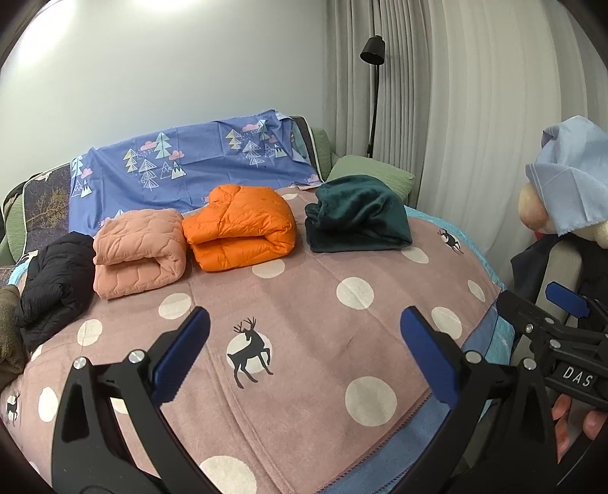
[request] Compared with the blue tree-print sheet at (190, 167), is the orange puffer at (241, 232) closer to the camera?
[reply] yep
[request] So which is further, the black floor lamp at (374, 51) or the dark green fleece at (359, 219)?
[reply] the black floor lamp
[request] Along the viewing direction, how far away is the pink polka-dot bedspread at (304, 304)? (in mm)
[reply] 377mm
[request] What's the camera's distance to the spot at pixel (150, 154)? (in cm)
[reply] 100cm
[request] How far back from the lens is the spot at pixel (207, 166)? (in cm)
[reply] 115cm
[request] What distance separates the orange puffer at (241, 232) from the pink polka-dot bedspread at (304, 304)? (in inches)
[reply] 7in
